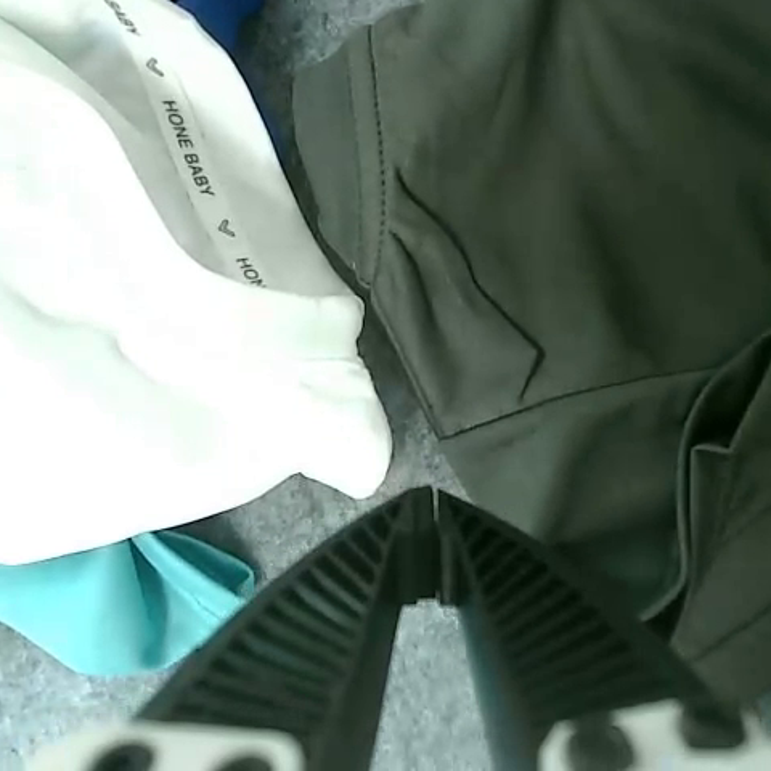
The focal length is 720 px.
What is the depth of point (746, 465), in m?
0.19
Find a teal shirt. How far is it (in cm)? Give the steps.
Position in the image: (126, 611)
Edges: (14, 629), (256, 581)
Size in pixels = √((256 − 14)² + (629 − 581)²) = 247 px
Physical size ≈ 8.2 cm
Depth = focal length × physical size ÷ size in pixels = 720 × 8.2 ÷ 247 = 23.9 cm
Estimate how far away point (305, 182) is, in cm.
23.1
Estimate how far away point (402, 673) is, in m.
0.23
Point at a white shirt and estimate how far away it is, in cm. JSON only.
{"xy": [108, 304], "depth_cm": 18.5}
